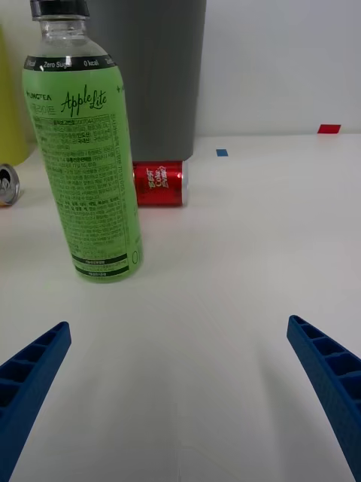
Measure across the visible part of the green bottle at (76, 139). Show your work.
True size: about 6.0 cm
Edge pixels: (39, 146), (128, 131)
Size in pixels = sqrt((128 - 39)^2 + (146 - 131)^2) = 90 px
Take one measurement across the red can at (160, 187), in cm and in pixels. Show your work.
True size: about 5.1 cm
Edge pixels: (160, 162), (160, 205)
Size in pixels = 205 - 162 = 43 px
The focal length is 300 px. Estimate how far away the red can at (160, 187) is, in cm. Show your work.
Distance from the camera = focal length * true size / size in pixels = 300 * 5.1 / 43 = 35.6 cm
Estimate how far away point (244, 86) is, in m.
0.561
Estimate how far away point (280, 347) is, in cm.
20.2
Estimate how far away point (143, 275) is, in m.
0.266
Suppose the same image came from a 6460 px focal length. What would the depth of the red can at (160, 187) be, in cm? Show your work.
Distance from the camera = focal length * true size / size in pixels = 6460 * 5.1 / 43 = 766.2 cm
